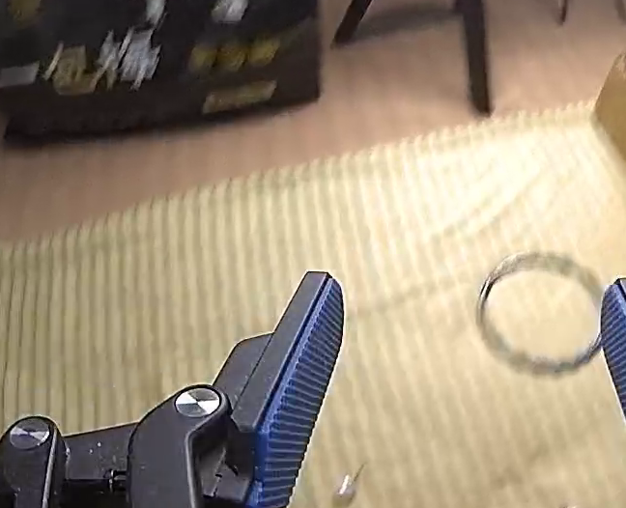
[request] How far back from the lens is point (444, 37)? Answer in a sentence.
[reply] It's 0.428 m away.
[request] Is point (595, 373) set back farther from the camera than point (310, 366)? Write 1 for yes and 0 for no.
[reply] 1
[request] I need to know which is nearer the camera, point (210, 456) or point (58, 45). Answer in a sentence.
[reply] Point (210, 456) is the nearer one.
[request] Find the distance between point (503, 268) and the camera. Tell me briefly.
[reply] 0.311 m, roughly.
